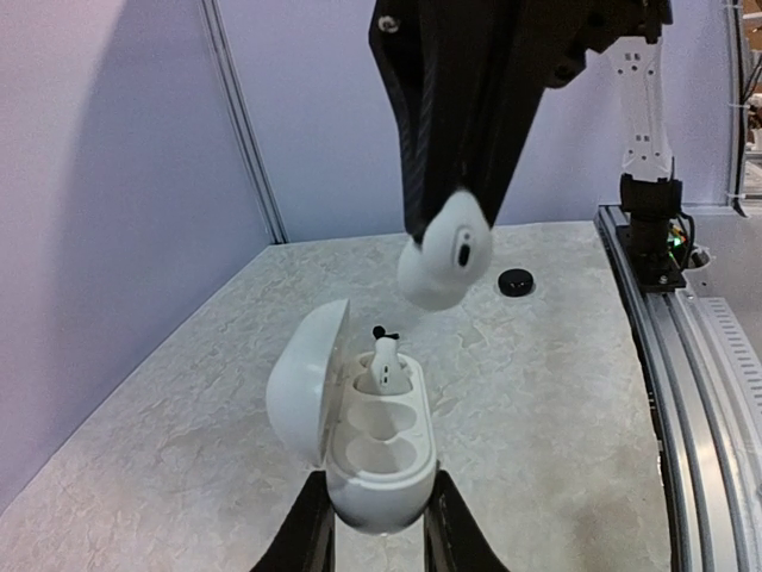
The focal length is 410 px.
What's the distance between the small white charging case at column 372, row 441 and the earbud at column 437, row 271 (inches)? Answer in a sentence.
I'd say 1.6 in.
How wide is the earbud at column 437, row 271 from the gripper's point of view (inches)? Tell me briefly.
Close to 0.5 in.
